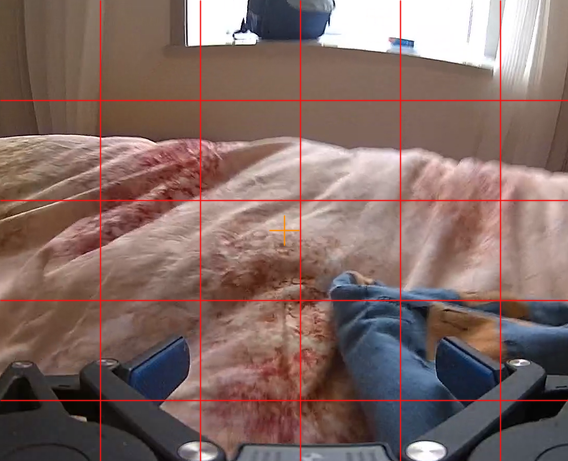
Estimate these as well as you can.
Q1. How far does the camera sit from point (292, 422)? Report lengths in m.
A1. approx. 0.16 metres

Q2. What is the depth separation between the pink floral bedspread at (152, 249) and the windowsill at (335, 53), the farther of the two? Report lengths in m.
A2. approx. 1.12 metres

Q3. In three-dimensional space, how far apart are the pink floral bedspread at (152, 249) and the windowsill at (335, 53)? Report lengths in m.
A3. approx. 1.34 metres

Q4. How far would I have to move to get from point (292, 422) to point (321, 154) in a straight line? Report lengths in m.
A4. approx. 0.25 metres

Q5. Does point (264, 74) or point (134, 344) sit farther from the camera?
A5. point (264, 74)

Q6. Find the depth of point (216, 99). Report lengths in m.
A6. approx. 1.48 metres

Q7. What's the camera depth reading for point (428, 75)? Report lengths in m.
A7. approx. 1.35 metres

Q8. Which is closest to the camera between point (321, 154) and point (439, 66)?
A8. point (321, 154)

